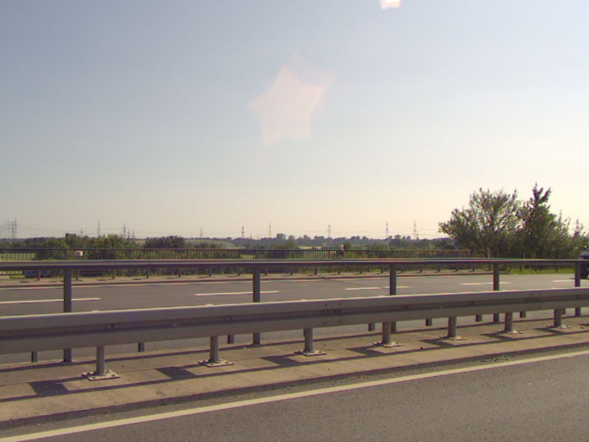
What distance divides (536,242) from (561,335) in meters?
36.9

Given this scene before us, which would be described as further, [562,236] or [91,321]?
[562,236]

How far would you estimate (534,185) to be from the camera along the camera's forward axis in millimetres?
43148

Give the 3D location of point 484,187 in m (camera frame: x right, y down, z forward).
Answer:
(12.33, -2.11, 43.41)

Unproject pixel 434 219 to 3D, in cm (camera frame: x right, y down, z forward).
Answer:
(921, -9, 4362)

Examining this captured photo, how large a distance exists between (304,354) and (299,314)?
50 cm

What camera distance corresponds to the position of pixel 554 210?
4590cm

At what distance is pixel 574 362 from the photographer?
785 centimetres

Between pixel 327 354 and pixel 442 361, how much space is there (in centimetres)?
138

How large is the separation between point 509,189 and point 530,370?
37879 mm

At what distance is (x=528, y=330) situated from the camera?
9.78m

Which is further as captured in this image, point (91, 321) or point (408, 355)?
point (408, 355)

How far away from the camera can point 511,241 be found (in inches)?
1628

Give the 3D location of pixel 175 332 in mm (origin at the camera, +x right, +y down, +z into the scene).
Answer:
(-1172, 1052, 5935)

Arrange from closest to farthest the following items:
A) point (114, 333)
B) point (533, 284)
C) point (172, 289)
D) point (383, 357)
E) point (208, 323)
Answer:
point (114, 333), point (208, 323), point (383, 357), point (533, 284), point (172, 289)

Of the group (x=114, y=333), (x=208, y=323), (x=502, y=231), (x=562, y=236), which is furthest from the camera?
(x=562, y=236)

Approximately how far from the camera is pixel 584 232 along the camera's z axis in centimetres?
4418

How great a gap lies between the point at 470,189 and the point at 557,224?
5.89 m

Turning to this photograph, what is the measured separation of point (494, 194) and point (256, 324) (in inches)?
1488

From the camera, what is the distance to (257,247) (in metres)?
26.1

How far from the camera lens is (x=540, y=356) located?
26.9ft

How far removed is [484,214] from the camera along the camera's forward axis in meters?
43.4

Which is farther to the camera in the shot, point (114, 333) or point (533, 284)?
point (533, 284)
